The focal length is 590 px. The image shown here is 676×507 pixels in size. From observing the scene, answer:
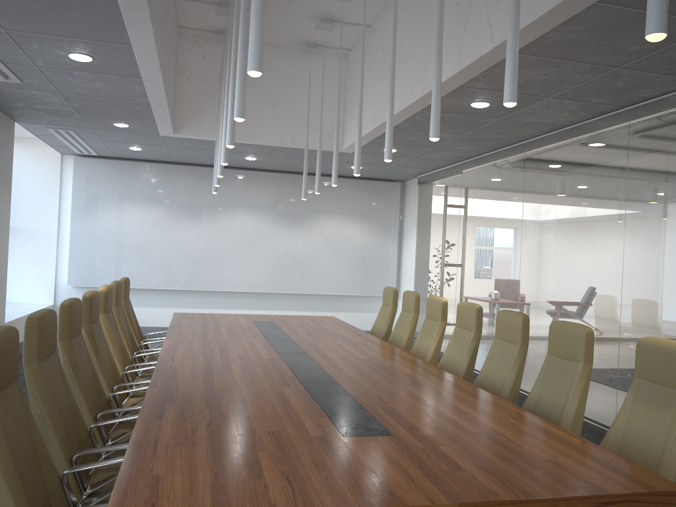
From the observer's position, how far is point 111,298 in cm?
577

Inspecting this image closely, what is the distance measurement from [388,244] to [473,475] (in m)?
10.3

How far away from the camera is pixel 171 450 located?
8.57ft

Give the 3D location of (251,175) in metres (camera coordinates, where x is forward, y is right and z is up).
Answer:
(11.97, -1.77, 1.60)

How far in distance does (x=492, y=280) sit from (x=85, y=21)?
21.2 ft

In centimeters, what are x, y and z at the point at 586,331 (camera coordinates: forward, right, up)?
(400, 170, -53)

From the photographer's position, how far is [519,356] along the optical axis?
4742mm

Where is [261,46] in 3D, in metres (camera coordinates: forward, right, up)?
(2.73, -0.36, 0.97)

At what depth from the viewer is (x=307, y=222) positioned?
1226 cm

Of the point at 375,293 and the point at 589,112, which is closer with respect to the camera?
the point at 589,112

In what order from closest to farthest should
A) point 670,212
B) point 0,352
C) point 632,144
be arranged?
point 0,352 < point 670,212 < point 632,144

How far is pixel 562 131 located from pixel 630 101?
133cm

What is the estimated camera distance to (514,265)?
8.23m

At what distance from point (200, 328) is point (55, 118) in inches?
151

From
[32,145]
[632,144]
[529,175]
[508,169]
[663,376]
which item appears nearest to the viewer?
[663,376]

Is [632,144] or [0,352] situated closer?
[0,352]

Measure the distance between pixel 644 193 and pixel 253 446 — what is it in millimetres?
4951

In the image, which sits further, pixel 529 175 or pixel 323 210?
pixel 323 210

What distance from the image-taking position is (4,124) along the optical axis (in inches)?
313

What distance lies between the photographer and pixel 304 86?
9.19 m

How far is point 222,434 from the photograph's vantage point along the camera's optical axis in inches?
113

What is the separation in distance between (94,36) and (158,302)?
7.64 metres

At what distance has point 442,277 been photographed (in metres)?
10.2
